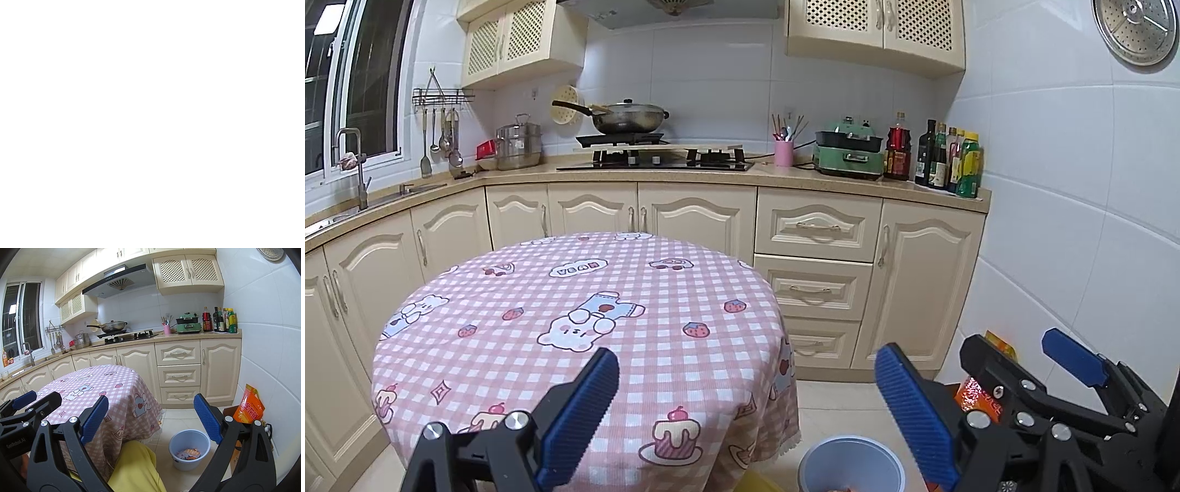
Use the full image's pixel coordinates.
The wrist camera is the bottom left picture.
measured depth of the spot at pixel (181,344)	38.1 inches
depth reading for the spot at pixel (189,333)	41.1 inches
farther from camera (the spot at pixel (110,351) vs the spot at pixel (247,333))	the spot at pixel (110,351)
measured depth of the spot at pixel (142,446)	14.5 inches
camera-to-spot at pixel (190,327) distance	39.6 inches
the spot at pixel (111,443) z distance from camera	11.6 inches
